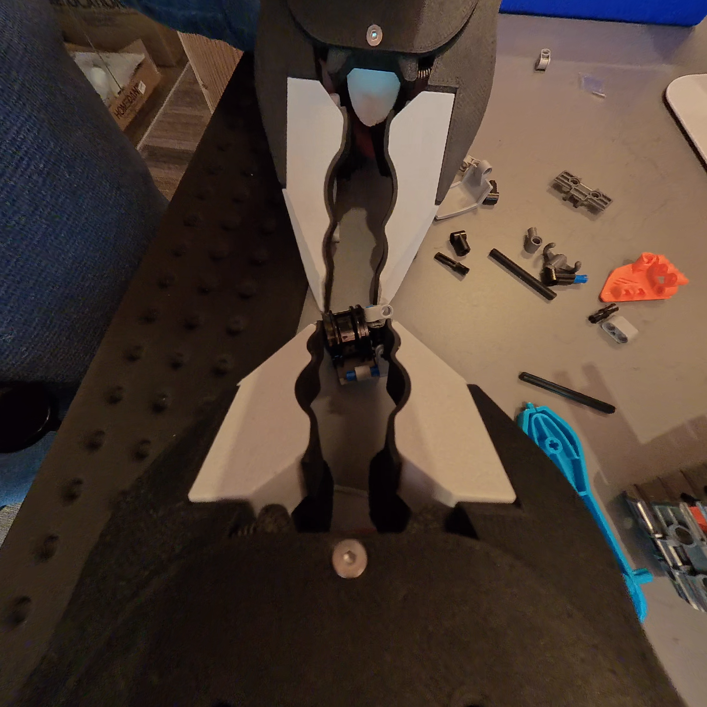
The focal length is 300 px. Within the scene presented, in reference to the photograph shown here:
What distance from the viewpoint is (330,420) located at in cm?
15.7

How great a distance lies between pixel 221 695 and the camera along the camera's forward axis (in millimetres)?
37

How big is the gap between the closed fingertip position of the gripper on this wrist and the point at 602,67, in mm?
326

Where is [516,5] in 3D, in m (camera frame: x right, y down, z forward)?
(0.151, -0.323, 0.275)

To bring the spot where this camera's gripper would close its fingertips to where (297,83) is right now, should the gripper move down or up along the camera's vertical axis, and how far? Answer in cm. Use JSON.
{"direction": "up", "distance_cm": 9.6}

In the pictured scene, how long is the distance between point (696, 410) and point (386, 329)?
17.2 centimetres

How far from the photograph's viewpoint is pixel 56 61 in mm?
140

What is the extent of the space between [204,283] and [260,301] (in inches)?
1.34

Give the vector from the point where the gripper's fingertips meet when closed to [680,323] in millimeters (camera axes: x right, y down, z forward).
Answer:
(188, -2, 19)

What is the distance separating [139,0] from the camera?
0.208 meters

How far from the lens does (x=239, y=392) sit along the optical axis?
0.090m

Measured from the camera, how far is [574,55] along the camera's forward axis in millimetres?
258

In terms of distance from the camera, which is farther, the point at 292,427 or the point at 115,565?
the point at 292,427

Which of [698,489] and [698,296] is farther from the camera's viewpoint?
[698,296]

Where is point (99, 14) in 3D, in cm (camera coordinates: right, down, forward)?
(-149.6, -199.6, 174.5)

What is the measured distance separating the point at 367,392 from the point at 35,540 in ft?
0.510

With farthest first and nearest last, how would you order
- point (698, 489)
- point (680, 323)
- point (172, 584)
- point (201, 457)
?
1. point (680, 323)
2. point (698, 489)
3. point (201, 457)
4. point (172, 584)

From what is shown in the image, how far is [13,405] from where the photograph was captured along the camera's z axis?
0.133 metres

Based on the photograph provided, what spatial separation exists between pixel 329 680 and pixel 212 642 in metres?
0.017

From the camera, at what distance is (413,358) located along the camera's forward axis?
10.5cm

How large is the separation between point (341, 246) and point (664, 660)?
9.80 inches

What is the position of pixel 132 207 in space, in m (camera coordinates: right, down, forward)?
(-0.127, -0.084, 0.171)

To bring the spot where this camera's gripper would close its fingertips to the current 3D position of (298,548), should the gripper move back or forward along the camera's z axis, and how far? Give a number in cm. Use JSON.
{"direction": "back", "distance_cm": 10.2}

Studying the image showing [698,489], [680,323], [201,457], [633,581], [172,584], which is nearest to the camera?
[172,584]

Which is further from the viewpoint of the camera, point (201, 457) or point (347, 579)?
point (201, 457)

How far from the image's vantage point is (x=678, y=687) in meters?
0.118

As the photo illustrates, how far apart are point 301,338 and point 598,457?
0.516ft
